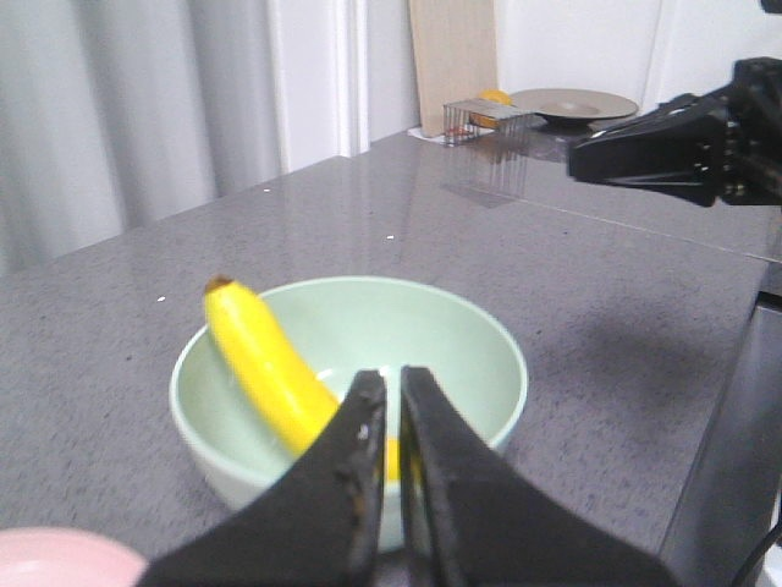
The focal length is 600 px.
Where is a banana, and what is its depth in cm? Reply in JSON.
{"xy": [286, 391], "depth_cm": 34.3}
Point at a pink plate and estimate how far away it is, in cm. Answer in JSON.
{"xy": [53, 557], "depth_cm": 30.9}
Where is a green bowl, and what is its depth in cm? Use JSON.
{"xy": [348, 324], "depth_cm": 43.2}
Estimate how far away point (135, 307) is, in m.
0.553
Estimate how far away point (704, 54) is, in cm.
99.0
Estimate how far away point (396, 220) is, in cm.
76.2
